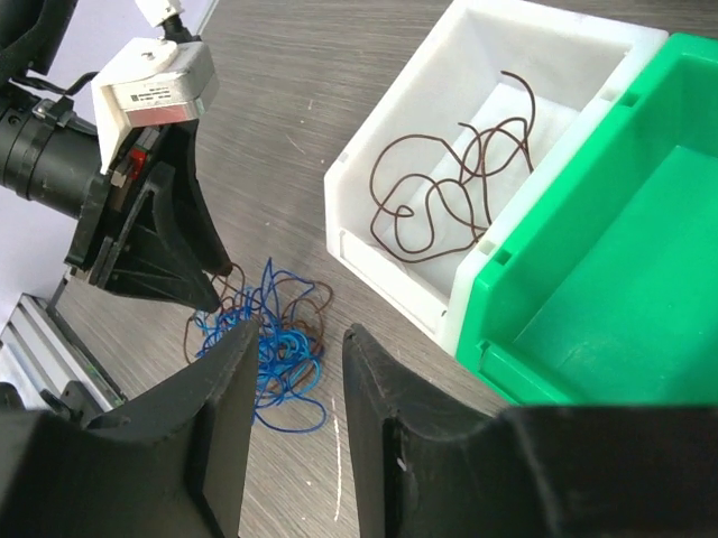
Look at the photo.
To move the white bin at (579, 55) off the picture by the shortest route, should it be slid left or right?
right
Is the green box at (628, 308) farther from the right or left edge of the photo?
left
